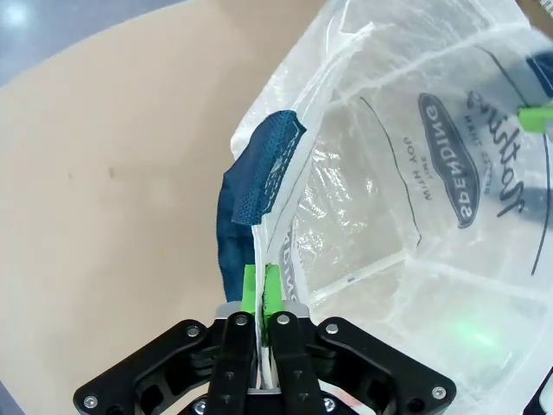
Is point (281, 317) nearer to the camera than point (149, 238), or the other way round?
Out of point (149, 238) and point (281, 317), closest to the camera is point (281, 317).
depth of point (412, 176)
The estimated depth of point (412, 176) from the camera is 26.0 centimeters.
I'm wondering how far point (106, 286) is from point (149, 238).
The segment joining point (149, 238) and point (106, 286) has a length of 8.7 centimeters.
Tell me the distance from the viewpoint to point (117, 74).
Point (117, 74) has a depth from the camera of 33.4 centimeters.
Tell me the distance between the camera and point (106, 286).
By my estimate, point (106, 286) is 34.8 centimeters from the camera.
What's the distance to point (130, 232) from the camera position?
Looking through the camera, point (130, 232) is about 35.2 centimeters away.
